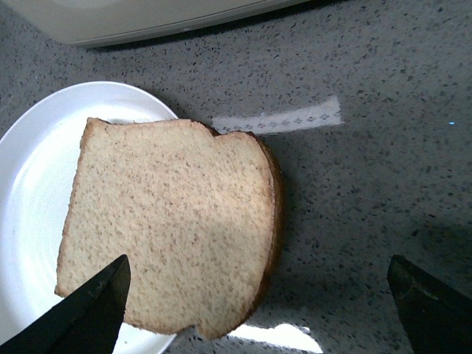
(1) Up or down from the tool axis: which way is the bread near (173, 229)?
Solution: down
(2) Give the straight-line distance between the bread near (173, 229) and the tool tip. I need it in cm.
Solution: 6.0
